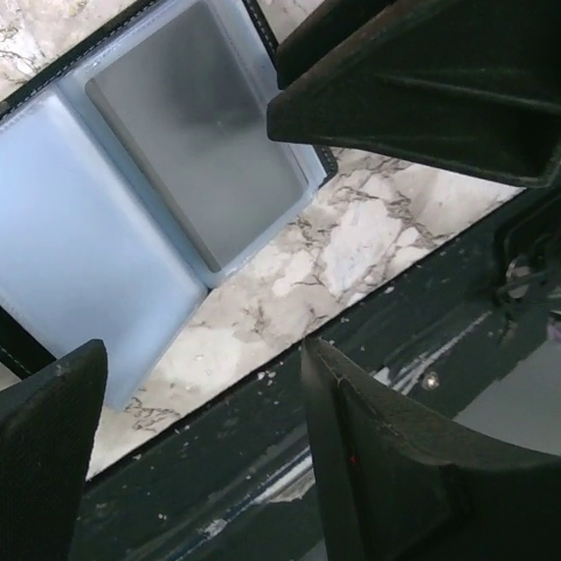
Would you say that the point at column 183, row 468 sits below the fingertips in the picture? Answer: yes
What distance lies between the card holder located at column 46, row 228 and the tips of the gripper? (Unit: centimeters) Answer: 6.4 centimeters
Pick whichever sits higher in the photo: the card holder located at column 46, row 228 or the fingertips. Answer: the card holder located at column 46, row 228
